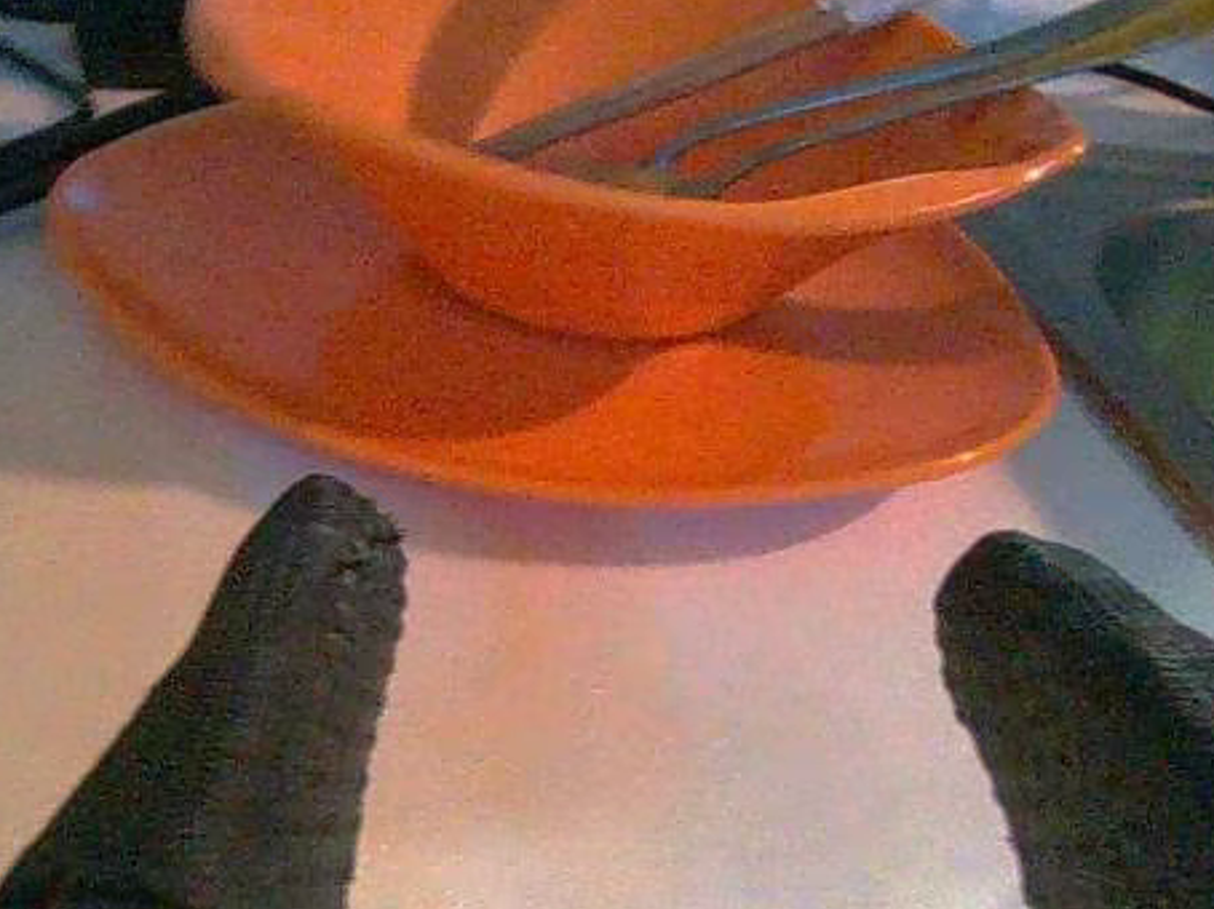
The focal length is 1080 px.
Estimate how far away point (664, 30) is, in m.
0.286
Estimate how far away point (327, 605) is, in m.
0.083
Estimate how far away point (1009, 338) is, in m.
0.245
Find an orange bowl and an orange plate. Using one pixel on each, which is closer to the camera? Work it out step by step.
Orange bowl: pixel (399, 41), depth ~ 26.5 cm
Orange plate: pixel (282, 348), depth ~ 22.0 cm
Depths: 22.0 < 26.5
Answer: orange plate
